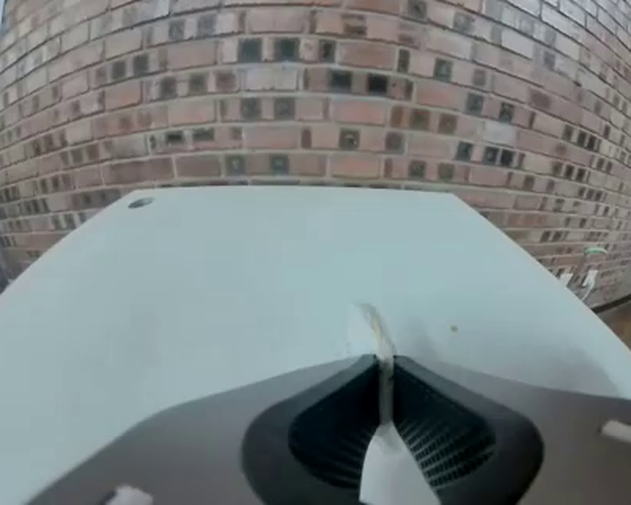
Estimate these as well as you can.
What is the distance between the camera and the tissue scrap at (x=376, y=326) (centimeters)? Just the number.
12.3
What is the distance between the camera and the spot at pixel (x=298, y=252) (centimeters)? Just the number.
30.6
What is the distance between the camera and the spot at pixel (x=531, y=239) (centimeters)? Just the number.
58.4
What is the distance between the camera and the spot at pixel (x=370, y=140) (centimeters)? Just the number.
47.9
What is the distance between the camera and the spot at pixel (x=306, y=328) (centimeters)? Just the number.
20.4
